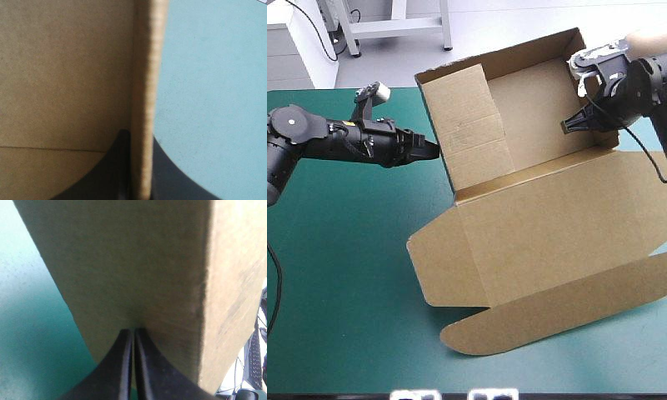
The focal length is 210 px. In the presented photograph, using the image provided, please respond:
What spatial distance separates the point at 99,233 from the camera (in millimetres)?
96

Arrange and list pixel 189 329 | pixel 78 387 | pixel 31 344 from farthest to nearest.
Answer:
pixel 31 344 > pixel 189 329 > pixel 78 387

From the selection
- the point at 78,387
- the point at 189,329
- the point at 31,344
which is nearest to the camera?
the point at 78,387

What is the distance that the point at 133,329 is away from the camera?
4.90 inches

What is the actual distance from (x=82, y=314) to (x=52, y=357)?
0.618ft

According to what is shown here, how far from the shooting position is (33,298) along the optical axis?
32.2 cm

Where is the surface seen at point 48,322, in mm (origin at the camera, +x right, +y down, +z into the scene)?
(-131, 52, 325)

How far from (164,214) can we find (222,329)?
76 millimetres

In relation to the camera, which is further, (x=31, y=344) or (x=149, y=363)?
(x=31, y=344)

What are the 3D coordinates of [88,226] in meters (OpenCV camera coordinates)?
(-0.020, -0.030, 0.098)

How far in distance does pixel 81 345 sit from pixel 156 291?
0.947ft

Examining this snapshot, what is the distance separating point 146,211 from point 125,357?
58 millimetres

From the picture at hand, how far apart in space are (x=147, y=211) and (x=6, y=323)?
289mm

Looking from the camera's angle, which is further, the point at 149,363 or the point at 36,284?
the point at 36,284

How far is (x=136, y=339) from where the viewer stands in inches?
4.04

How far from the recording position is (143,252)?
8.6 centimetres

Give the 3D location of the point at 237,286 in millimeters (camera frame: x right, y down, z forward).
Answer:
(57, -2, 112)

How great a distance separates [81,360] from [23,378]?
0.288ft

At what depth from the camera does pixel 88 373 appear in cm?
34.3

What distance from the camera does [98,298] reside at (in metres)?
0.131

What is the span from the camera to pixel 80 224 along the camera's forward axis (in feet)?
0.335

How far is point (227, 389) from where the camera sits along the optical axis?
601mm
